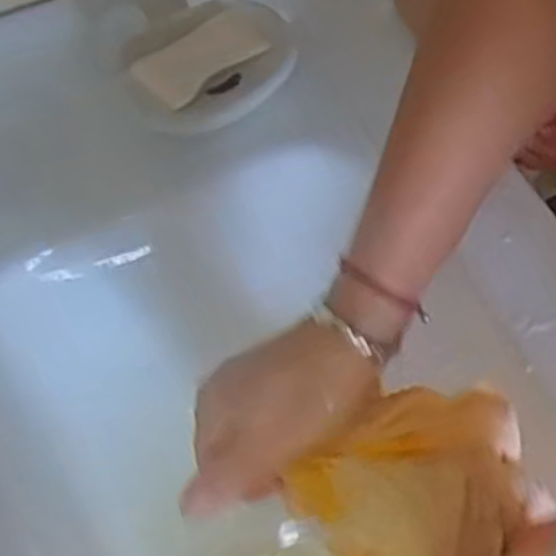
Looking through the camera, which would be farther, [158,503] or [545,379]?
[158,503]

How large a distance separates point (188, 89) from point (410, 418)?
0.277m

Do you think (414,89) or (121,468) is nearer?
(414,89)

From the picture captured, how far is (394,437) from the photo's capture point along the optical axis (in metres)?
0.382

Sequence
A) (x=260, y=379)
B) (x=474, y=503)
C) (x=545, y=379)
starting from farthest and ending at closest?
(x=545, y=379)
(x=260, y=379)
(x=474, y=503)

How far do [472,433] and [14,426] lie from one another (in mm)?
275

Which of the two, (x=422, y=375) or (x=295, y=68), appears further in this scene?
(x=295, y=68)

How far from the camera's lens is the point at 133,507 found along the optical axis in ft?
1.766

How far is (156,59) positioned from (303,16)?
11.1 centimetres

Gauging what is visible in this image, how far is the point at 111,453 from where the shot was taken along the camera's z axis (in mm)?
531

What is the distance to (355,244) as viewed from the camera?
0.367 metres

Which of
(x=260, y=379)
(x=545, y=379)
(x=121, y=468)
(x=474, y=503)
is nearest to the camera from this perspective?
(x=474, y=503)

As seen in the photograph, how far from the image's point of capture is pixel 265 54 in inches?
21.90

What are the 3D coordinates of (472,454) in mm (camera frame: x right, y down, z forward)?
(88, 80, 373)

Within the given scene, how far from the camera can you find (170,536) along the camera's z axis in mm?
543

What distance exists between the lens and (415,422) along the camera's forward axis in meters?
0.378

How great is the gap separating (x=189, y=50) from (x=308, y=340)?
0.260 m

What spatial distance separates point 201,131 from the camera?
0.550 meters

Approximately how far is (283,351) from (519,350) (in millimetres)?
165

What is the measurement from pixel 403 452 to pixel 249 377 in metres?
0.079

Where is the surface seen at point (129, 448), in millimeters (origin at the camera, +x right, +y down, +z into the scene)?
(-91, 105, 535)

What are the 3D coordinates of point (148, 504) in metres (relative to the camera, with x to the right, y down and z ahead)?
(-0.080, 0.141, 0.541)

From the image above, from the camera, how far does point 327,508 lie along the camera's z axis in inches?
14.30
